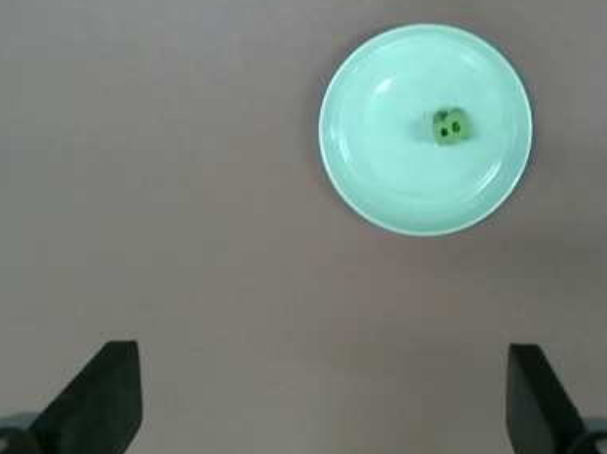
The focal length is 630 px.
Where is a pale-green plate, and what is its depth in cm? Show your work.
Location: (390, 171)
Edge pixels: (319, 130), (532, 130)
Apparent size = 532 − 319 = 213 px
Physical size ≈ 20.1 cm
Depth = focal length × physical size ÷ apparent size = 630 × 20.1 ÷ 213 = 59.5 cm
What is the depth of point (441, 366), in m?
0.645
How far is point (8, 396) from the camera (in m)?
0.669
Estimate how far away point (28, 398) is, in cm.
66.9
